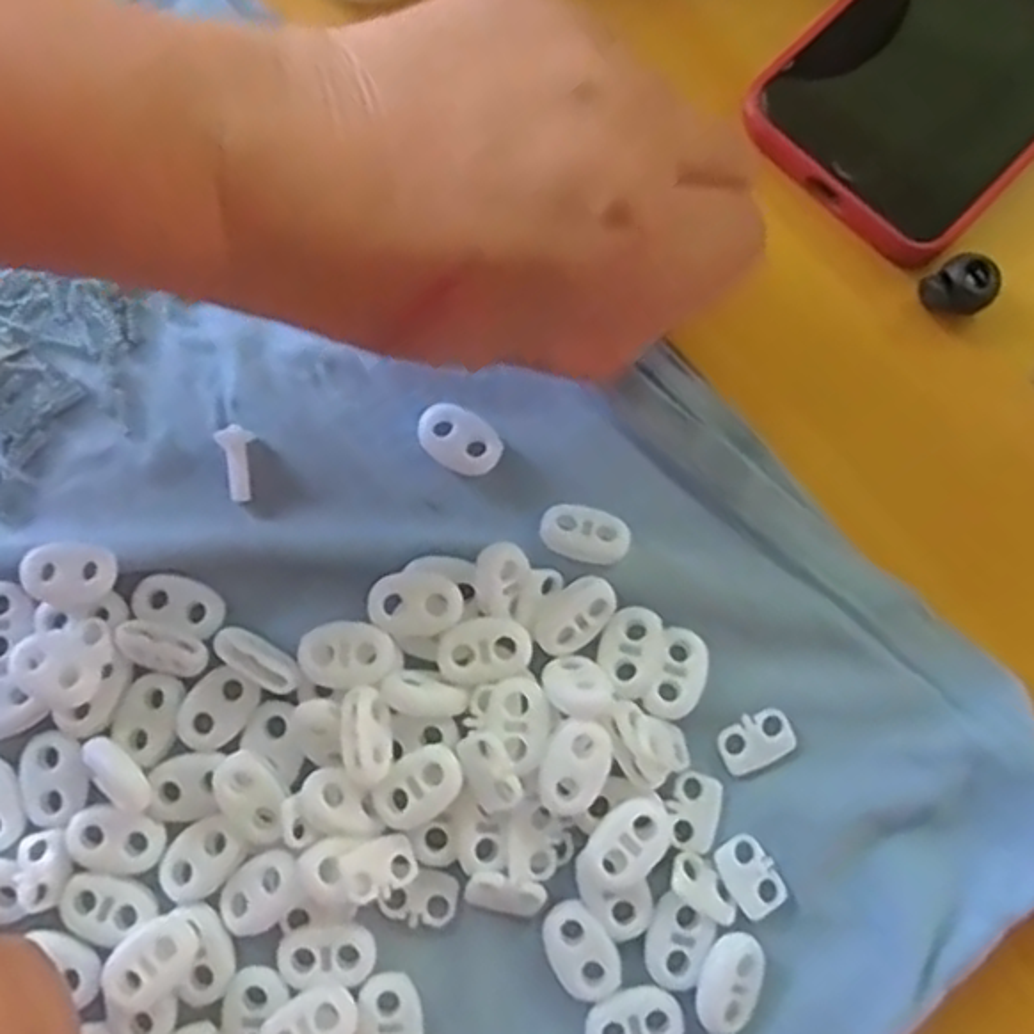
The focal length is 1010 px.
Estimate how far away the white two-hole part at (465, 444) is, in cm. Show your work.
Edge pixels: (421, 414), (496, 464)
Actual span: about 2.3 cm
Apparent span = sqrt((496 - 421)^2 + (464 - 414)^2) = 90 px
Distance from the camera = focal length * actual span / apparent span = 1010 * 2.3 / 90 = 25.8 cm
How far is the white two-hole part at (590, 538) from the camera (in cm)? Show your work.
Edge pixels: (540, 522), (629, 547)
Actual span: about 2.3 cm
Apparent span = sqrt((629 - 540)^2 + (547 - 522)^2) = 92 px
Distance from the camera = focal length * actual span / apparent span = 1010 * 2.3 / 92 = 25.2 cm
